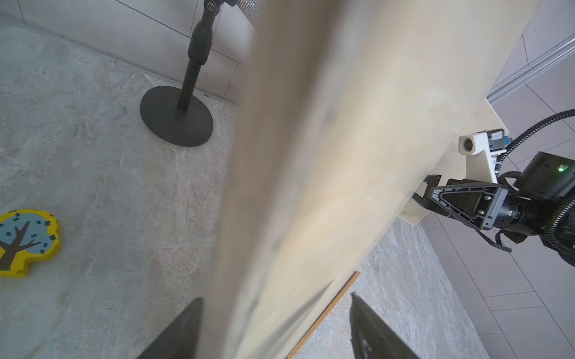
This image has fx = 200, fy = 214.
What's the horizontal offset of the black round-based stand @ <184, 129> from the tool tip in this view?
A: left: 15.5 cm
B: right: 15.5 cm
A
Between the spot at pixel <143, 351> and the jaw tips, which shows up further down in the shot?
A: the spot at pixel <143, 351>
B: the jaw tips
A
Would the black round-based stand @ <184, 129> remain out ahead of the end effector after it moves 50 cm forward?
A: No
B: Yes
A
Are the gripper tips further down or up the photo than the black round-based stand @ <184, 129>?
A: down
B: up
A
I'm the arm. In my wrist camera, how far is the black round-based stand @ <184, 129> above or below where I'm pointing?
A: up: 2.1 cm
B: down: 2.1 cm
A
